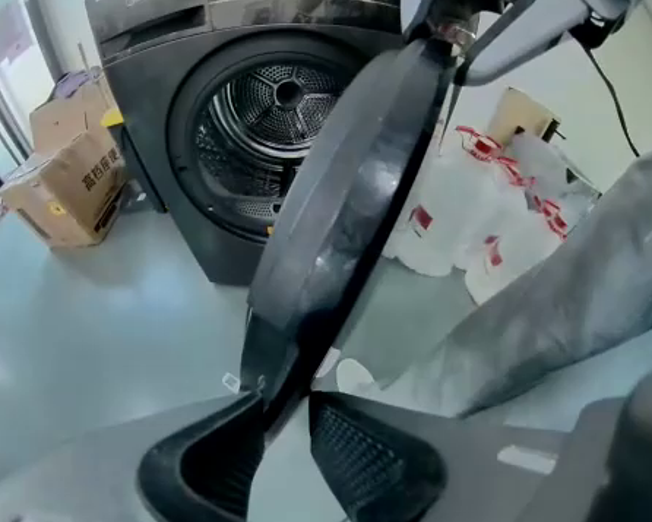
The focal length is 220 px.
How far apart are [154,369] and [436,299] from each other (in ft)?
3.526

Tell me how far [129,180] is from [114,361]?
101.5cm

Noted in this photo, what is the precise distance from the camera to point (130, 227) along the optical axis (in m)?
0.869

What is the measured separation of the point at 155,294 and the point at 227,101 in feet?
2.355

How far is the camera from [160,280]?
725mm

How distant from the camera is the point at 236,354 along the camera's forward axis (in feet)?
2.014

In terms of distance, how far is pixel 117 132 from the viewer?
547 millimetres

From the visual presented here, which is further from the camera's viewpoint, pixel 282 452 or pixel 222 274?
pixel 222 274

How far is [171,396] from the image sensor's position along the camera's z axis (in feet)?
1.606

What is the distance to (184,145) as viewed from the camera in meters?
0.354

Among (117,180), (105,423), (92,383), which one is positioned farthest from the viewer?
(117,180)

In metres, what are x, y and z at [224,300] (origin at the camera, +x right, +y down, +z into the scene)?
(-0.360, 0.138, 0.722)

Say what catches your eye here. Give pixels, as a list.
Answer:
- door (358,177)

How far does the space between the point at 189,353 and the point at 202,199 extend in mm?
488

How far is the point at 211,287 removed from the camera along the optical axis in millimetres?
744

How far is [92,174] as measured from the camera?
2.239 feet

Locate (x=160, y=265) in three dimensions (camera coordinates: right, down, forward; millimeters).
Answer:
(-687, 4, 765)

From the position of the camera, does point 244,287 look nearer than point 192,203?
No
